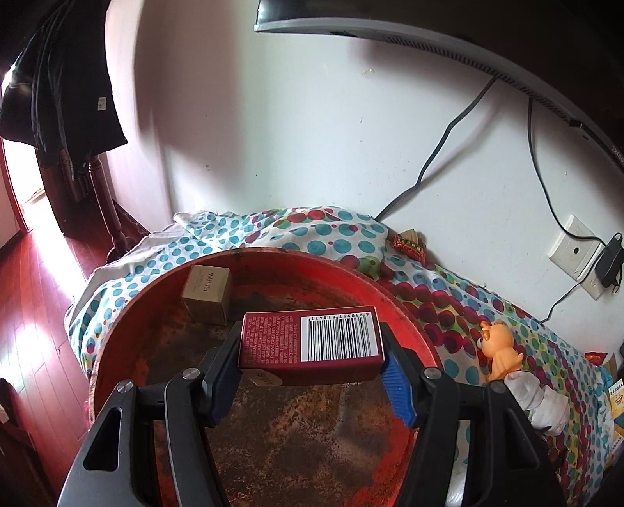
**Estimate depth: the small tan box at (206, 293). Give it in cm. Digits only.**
21.6

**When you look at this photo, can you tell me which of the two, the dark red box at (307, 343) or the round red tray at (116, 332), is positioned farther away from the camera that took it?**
round red tray

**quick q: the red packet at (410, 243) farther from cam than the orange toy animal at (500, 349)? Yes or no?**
Yes

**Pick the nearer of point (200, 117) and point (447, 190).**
point (447, 190)

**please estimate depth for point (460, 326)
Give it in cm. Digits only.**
27.0

